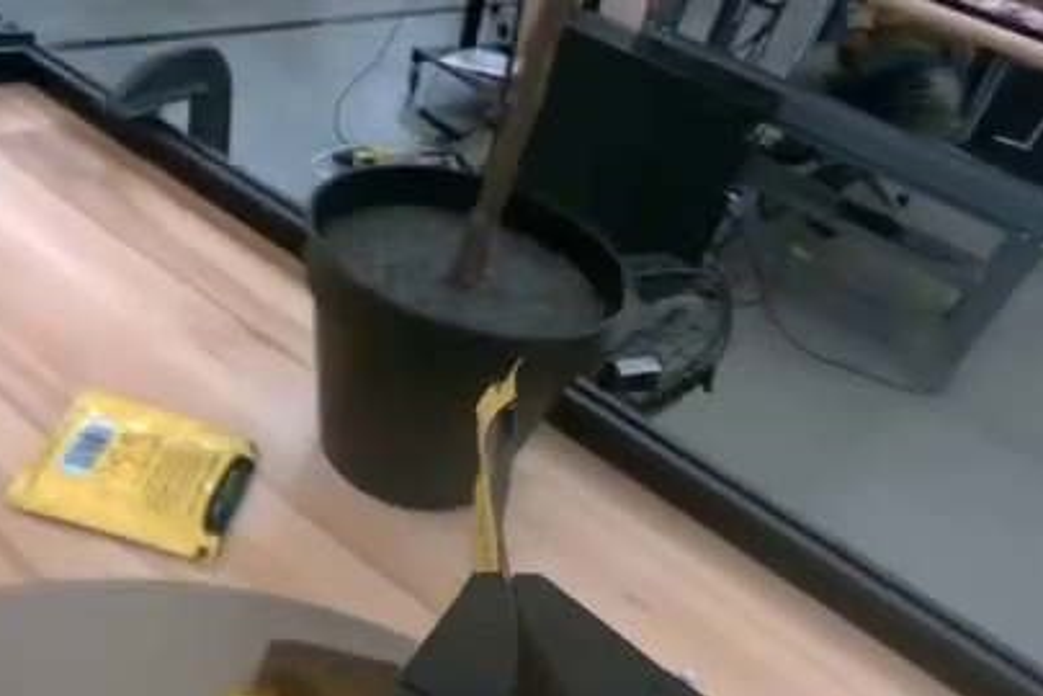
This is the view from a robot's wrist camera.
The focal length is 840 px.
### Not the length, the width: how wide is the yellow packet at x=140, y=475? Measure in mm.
73 mm

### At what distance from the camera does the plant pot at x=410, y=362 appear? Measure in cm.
27.6 cm

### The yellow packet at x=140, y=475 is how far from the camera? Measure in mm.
308 mm

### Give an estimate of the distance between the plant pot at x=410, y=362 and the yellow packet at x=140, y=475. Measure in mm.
112 mm

